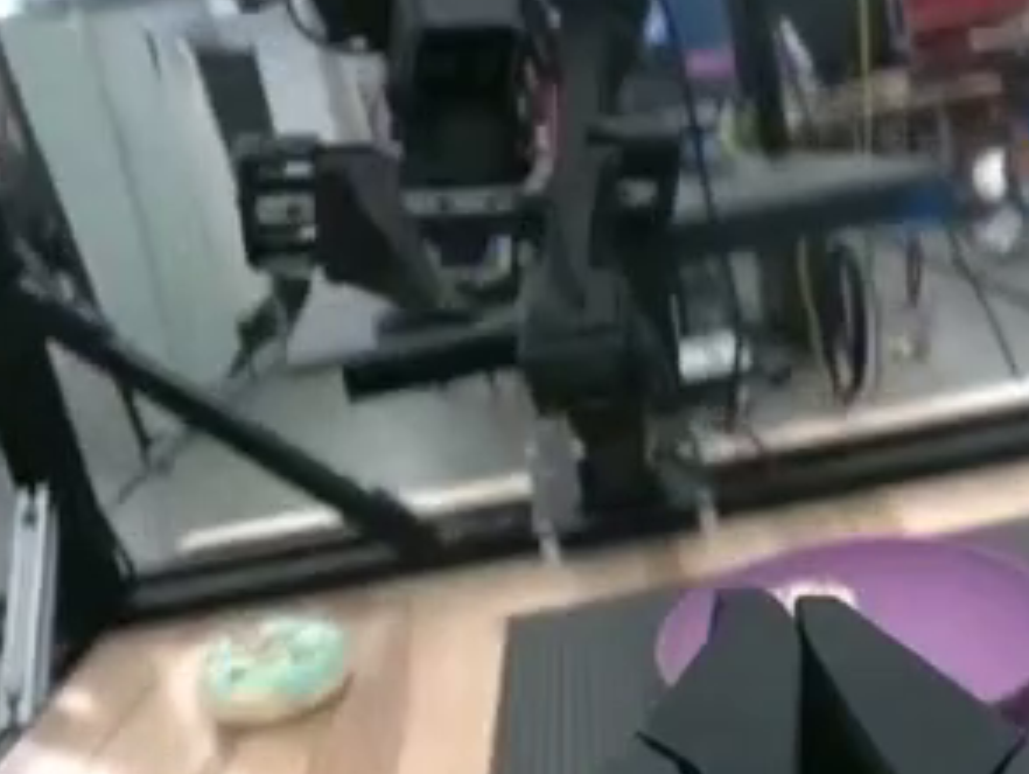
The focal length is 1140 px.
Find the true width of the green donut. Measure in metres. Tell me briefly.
The real width of the green donut is roughly 0.078 meters.
